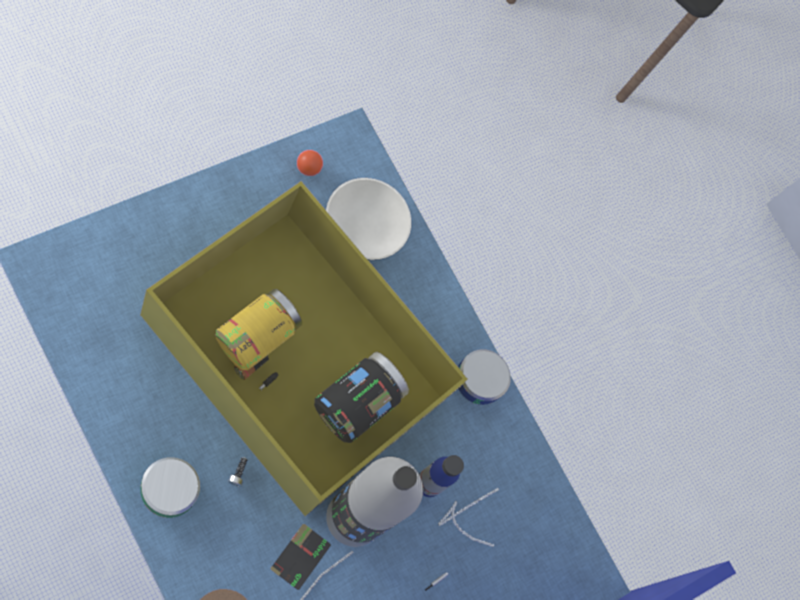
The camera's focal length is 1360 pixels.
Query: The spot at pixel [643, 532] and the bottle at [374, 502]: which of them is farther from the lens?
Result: spot at pixel [643, 532]
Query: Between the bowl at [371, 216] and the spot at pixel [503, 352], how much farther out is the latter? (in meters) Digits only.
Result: 0.94
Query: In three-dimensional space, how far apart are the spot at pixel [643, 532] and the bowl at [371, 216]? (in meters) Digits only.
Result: 1.26
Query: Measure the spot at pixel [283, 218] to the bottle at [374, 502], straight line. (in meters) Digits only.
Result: 0.57
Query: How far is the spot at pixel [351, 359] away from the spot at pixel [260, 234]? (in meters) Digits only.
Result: 0.25
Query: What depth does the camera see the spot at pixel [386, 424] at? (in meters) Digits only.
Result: 2.14
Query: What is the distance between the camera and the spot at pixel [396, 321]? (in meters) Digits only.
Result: 2.13
